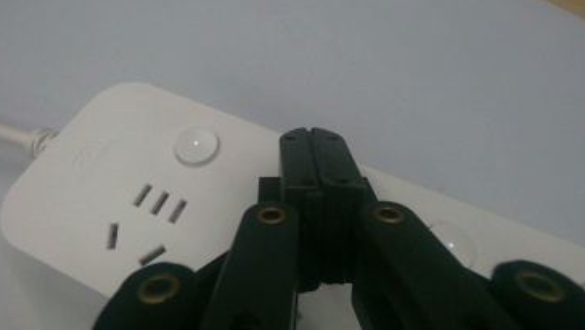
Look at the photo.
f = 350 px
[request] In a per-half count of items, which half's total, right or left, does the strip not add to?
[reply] right
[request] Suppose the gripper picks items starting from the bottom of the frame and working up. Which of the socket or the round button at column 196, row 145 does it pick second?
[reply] the round button
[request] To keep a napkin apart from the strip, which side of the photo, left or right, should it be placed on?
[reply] right
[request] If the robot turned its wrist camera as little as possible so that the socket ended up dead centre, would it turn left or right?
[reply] left
